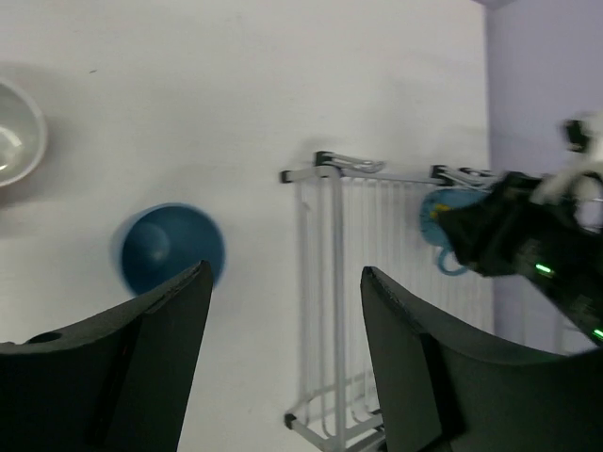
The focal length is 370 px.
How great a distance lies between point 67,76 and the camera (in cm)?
31.0

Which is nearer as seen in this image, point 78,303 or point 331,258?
point 78,303

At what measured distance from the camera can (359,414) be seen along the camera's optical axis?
0.520 m

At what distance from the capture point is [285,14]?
1.430 ft

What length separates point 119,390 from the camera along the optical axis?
7.5 centimetres

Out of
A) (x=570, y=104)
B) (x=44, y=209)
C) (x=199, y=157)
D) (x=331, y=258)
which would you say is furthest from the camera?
(x=570, y=104)

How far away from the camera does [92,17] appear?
0.320 m

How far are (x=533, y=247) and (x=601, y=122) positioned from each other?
0.336ft

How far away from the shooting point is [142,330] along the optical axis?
3.38 inches

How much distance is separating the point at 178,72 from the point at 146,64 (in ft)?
0.099

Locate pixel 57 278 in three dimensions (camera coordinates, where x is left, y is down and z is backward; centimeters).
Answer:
(20.5, 4.2, -30.9)

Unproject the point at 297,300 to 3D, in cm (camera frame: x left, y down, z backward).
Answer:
(0.4, 8.9, -45.4)

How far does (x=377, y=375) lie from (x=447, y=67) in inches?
25.28

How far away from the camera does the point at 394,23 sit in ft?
1.793

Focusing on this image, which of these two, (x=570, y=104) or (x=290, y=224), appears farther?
(x=570, y=104)

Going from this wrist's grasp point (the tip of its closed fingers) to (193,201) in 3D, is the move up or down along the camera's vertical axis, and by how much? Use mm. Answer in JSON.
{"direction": "up", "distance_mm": 46}

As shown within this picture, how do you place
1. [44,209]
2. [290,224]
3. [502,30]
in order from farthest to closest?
[502,30] > [290,224] > [44,209]

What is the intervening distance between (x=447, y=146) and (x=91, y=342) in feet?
2.139

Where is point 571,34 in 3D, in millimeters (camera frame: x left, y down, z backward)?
(-467, -334, -629)

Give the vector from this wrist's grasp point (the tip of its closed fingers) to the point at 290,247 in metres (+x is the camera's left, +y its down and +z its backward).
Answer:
(0.006, 0.005, -0.298)

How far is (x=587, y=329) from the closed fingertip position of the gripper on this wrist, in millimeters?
241

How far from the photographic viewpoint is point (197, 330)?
0.130 meters

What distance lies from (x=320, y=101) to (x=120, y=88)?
0.236 meters

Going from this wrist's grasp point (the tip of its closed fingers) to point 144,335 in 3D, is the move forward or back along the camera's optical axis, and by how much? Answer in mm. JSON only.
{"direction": "back", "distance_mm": 63}

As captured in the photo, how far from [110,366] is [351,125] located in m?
0.474

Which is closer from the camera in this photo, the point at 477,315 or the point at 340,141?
the point at 340,141

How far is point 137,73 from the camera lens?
1.122ft
